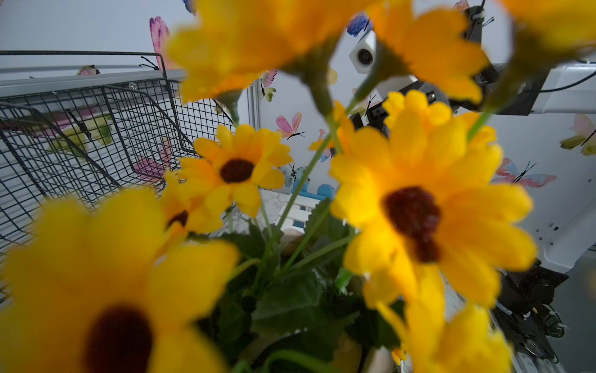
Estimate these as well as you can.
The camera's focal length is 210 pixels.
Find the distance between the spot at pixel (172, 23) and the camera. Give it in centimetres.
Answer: 41.2 cm.
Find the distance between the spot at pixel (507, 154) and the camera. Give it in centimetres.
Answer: 60.6 cm.
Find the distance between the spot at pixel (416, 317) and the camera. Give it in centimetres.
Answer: 4.7 cm.
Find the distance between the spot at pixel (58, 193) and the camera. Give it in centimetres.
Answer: 28.3 cm.
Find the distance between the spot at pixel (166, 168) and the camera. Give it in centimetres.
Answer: 42.7 cm.
